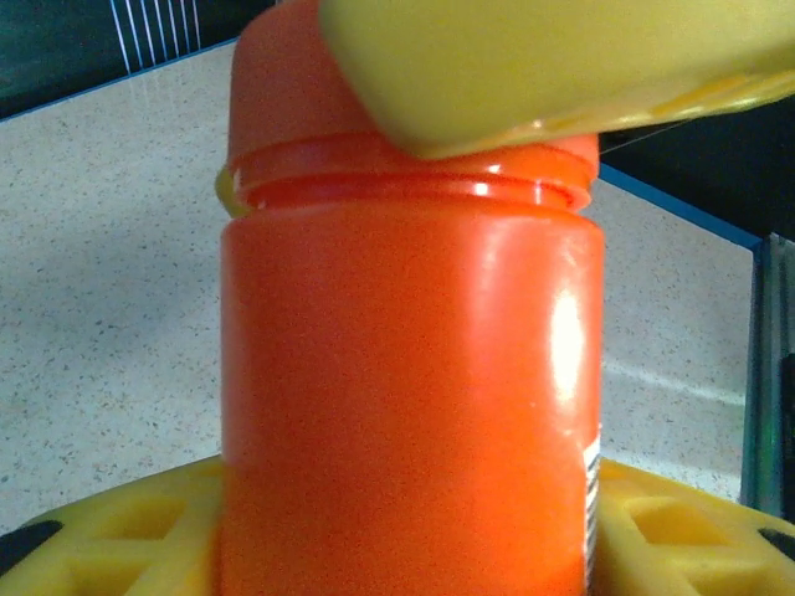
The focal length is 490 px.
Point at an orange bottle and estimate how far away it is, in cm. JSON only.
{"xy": [413, 301], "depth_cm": 4.8}
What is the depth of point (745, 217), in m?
0.596
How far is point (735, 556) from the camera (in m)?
0.054
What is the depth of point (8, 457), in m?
0.272
